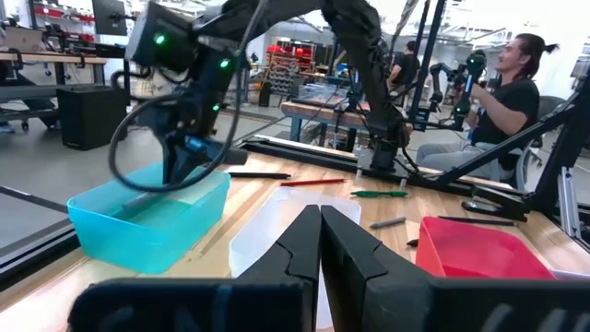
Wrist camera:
1. Of the two sideways gaps around the teal bin near (138, 236), is the gap to the left border the larger one?
[a] no
[b] yes
a
2. If the camera pans steadily, which direction, right or left, keeps the red bin near (466, 250) in view the longest?
[a] right
[b] left
a
